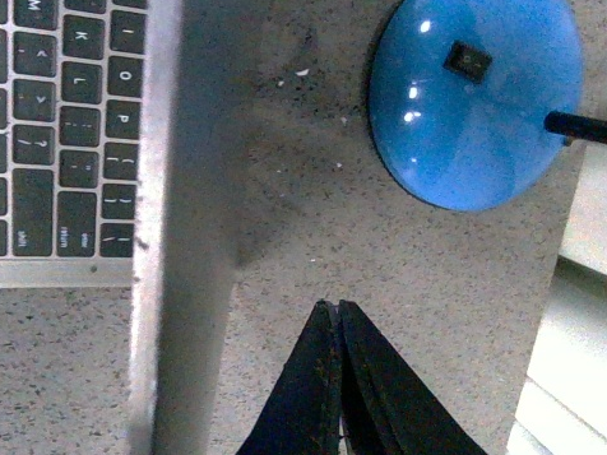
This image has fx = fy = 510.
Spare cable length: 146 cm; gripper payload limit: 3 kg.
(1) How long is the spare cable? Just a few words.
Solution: 146 cm
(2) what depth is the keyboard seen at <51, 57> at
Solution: 204 mm
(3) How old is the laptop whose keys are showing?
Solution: I can't tell its age from the photo.
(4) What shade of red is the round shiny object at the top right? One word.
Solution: Blue
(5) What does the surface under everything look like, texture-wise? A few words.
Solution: grey with dark and light speckles
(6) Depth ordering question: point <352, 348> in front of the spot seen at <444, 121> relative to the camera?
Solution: Yes
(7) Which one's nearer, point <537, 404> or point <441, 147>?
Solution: Point <441, 147>
